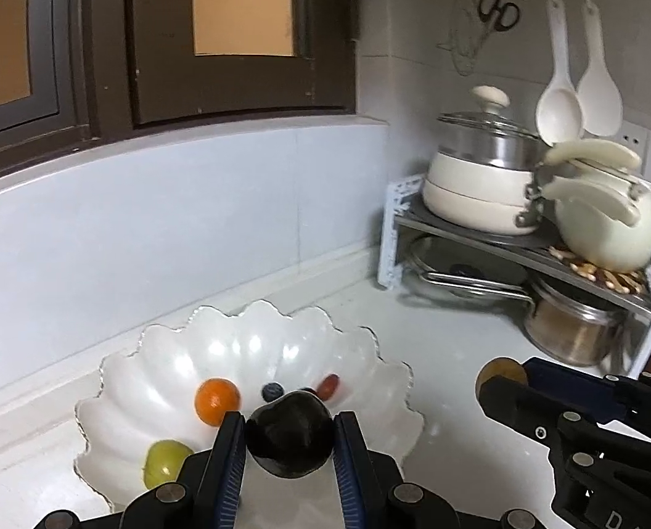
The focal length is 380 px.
dist point [7, 392] to the dark plum at [290, 436] in meters? Return JSON.
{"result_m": 0.360}
Is the cream kettle at [600, 222] at less than 0.5 metres from the camera? Return JSON.
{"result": true}
Please report the distance between the lens and the metal rack at [526, 253]. In meters, please. Return JSON.
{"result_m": 0.427}
distance the white scalloped bowl at [243, 339] and the metal rack at [526, 253]
In meters, please. Return JSON.
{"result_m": 0.354}
